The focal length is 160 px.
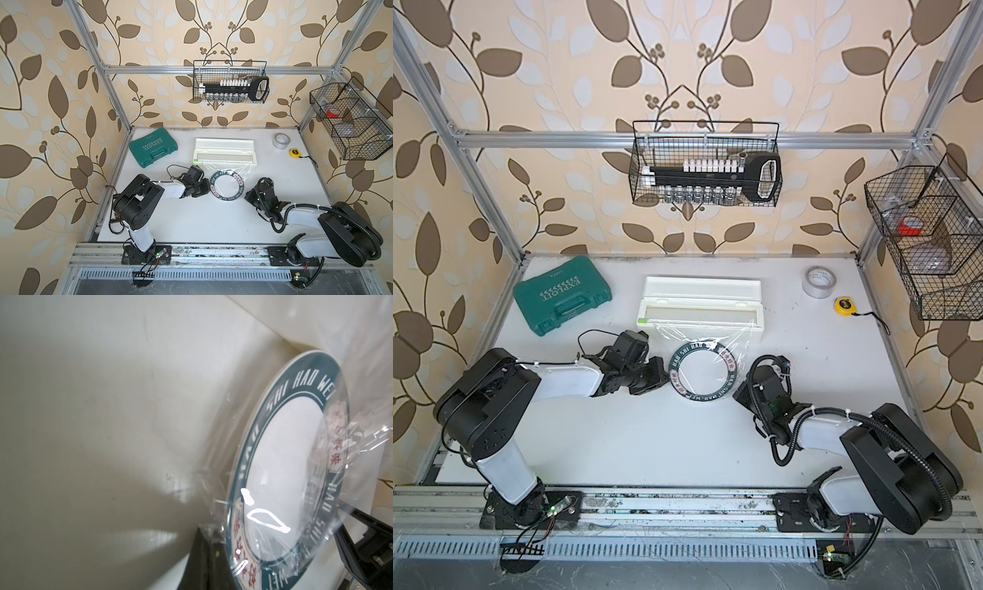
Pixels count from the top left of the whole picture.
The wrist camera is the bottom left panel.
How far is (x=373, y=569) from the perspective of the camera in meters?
0.174

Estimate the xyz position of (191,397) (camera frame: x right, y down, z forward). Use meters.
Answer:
(-0.002, -0.019, 0.074)

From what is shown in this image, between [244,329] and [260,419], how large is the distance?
0.044 meters

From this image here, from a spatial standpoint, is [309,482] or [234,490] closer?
[234,490]

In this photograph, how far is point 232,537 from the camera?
0.102m

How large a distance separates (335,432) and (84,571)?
21.9cm

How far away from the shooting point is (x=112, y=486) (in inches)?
2.60

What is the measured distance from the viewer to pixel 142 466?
7.0cm

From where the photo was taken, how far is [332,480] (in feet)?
0.618

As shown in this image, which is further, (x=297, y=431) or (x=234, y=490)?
(x=297, y=431)

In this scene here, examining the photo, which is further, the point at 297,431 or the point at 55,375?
the point at 297,431

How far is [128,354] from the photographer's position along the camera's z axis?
0.059 metres

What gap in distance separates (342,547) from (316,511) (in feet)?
0.263

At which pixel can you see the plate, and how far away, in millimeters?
[283,458], 120 millimeters

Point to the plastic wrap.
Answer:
(218, 507)

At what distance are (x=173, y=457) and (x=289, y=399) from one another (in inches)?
3.25

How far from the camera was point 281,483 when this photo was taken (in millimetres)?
126

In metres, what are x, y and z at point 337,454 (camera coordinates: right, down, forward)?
(0.164, 0.013, 0.179)

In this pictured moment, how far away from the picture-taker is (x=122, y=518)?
71 mm
